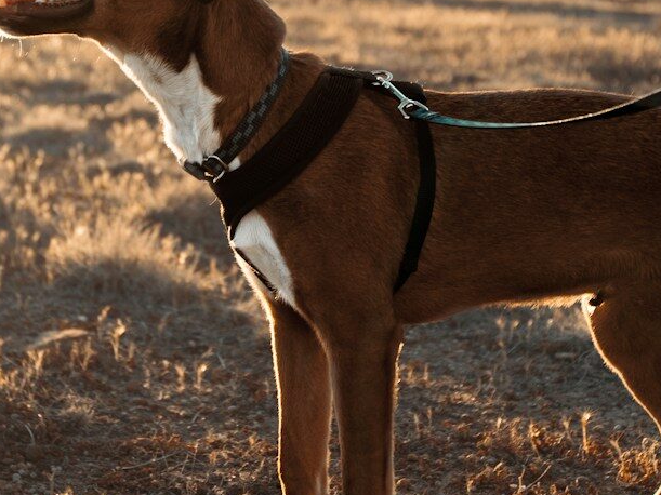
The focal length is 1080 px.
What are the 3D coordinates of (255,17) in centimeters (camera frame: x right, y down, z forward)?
(-24, -72, 331)

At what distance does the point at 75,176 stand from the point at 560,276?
5.79 m

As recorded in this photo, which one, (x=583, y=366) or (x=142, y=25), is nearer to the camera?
(x=142, y=25)

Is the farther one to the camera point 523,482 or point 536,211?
point 523,482

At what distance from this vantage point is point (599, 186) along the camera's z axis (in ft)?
10.6

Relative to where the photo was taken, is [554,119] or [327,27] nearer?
[554,119]

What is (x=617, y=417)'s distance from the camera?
16.5ft

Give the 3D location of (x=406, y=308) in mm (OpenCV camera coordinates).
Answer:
(230, 182, 3368)

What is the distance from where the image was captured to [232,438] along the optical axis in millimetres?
4646

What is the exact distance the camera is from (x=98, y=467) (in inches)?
170

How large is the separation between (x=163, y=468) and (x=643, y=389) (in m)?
1.86

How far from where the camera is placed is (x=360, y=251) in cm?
319

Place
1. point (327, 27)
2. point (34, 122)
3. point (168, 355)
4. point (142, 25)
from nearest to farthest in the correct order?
point (142, 25)
point (168, 355)
point (34, 122)
point (327, 27)

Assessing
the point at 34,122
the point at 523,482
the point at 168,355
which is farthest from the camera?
the point at 34,122

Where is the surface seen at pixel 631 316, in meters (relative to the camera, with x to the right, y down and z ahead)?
(1.03, 0.23, 3.77)

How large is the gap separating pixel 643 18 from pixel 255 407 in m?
20.3

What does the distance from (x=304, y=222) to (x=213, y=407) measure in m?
1.97

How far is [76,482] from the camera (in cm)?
420

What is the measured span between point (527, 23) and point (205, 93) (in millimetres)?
17597

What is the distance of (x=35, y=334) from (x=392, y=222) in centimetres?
284

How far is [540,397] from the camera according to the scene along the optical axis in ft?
17.2

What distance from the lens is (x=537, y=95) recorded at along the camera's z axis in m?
3.46

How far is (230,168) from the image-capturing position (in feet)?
10.6
